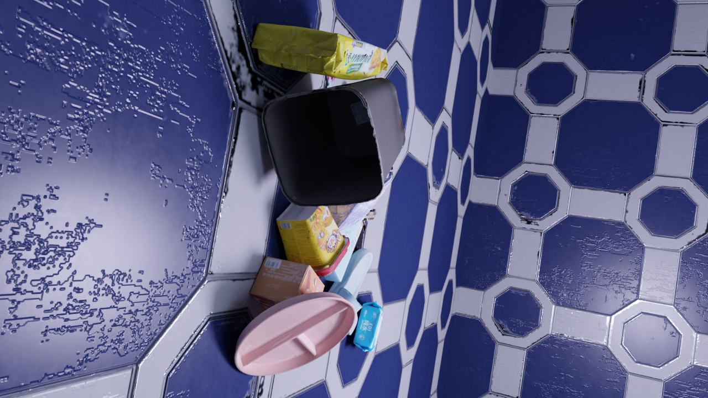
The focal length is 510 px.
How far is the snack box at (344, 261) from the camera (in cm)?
118.2
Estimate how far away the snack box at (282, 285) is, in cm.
93.8
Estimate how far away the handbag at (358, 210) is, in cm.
106.6
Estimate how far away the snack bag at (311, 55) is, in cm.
88.4
